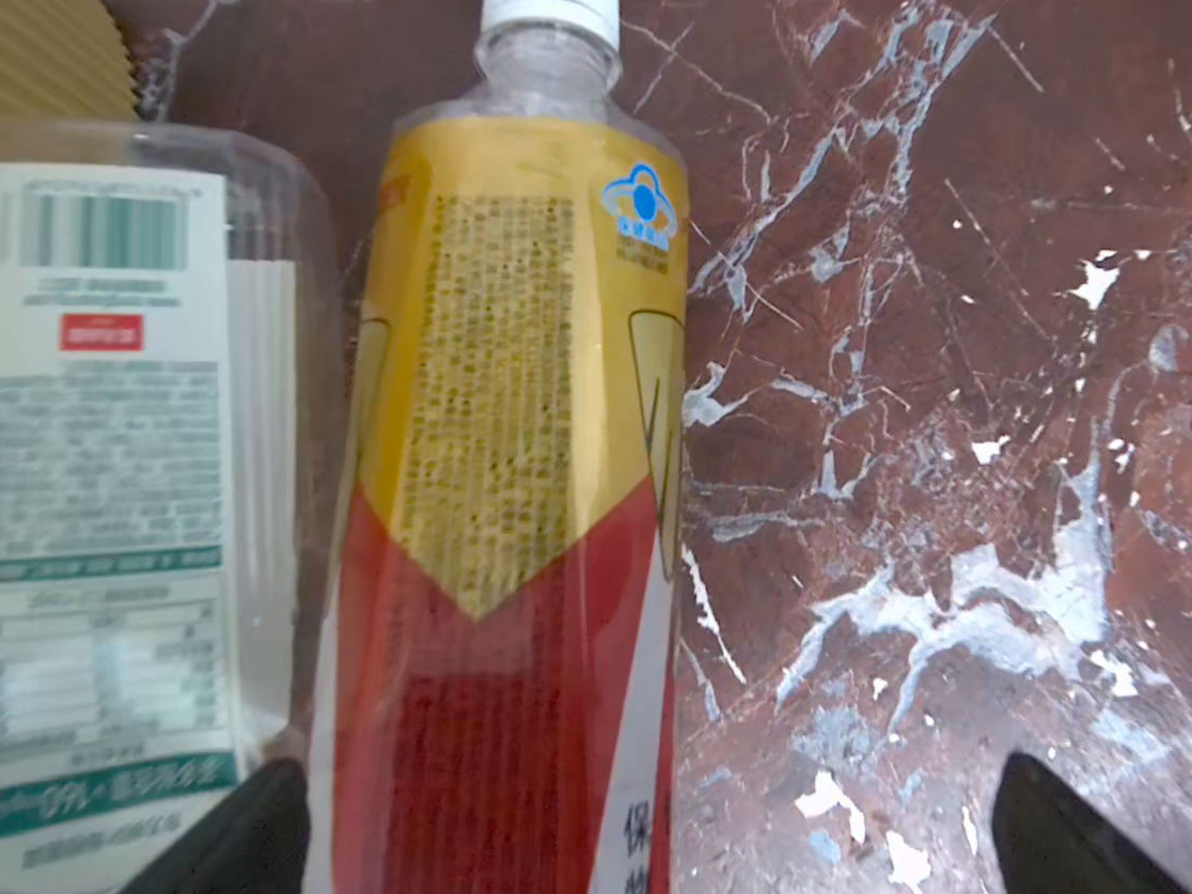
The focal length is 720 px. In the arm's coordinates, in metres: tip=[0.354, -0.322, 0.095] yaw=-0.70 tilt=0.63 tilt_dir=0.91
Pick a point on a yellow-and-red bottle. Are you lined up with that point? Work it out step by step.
Yellow-and-red bottle: at (516, 477)
Spot straight below the gripper: (646, 750)
Gap right in the picture ≈ -0.021 m
Gap up in the picture ≈ 0.041 m
Picture right, in the arm's axes = (cos(yaw), sin(yaw)) = (cos(-0.70), sin(-0.70)) = (0.765, -0.644)
Picture up, in the arm's axes = (-sin(yaw), cos(yaw)) = (0.644, 0.765)
Move = gap right × picture right + gap up × picture up = -0.021 × (0.765, -0.644) + 0.041 × (0.644, 0.765) = (0.010, 0.045) m
Target = tip + move = (0.354, -0.322) + (0.010, 0.045) = (0.364, -0.277) m
Length of the move = √(0.010² + 0.045²) = 0.046 m
Lined up (within 0.02 m)? 0.046 ≥ 0.02, so no
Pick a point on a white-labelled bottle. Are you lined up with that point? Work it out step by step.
White-labelled bottle: at (105, 477)
Spot straight below the gripper: (646, 750)
Gap right in the picture ≈ -0.094 m
Gap up in the picture ≈ 0.041 m
Picture right, in the arm's axes = (cos(yaw), sin(yaw)) = (cos(-0.70), sin(-0.70)) = (0.765, -0.644)
Picture up, in the arm's axes = (-sin(yaw), cos(yaw)) = (0.644, 0.765)
Move = gap right × picture right + gap up × picture up = -0.094 × (0.765, -0.644) + 0.041 × (0.644, 0.765) = (-0.046, 0.092) m
Target = tip + move = (0.354, -0.322) + (-0.046, 0.092) = (0.308, -0.230) m
Length of the move = √((-0.046)² + 0.092²) = 0.103 m
Lined up (within 0.02 m)? 0.103 ≥ 0.02, so no
